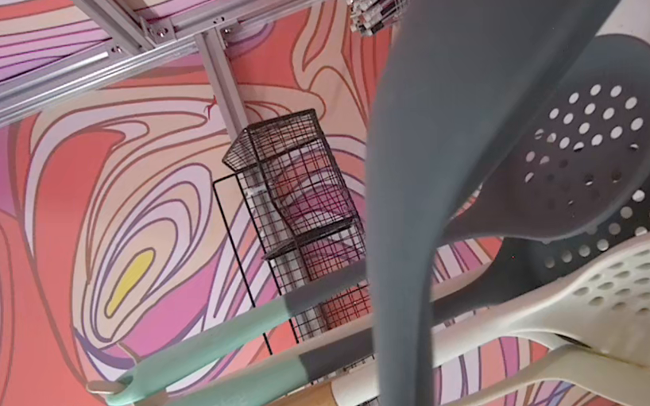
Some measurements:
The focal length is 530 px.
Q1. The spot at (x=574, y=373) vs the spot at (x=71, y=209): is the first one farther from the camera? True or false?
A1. false

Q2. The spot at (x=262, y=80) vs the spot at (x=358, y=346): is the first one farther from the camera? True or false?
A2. true

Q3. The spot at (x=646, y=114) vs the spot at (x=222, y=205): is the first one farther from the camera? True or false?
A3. false

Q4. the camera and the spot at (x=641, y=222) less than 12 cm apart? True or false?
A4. false

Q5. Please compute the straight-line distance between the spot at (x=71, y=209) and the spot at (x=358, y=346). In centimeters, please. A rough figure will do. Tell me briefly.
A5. Measured in 3D, the distance from the spot at (x=71, y=209) to the spot at (x=358, y=346) is 61 cm.

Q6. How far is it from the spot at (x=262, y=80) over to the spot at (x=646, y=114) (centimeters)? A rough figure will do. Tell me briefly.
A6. The distance separating the spot at (x=262, y=80) and the spot at (x=646, y=114) is roughly 59 cm.

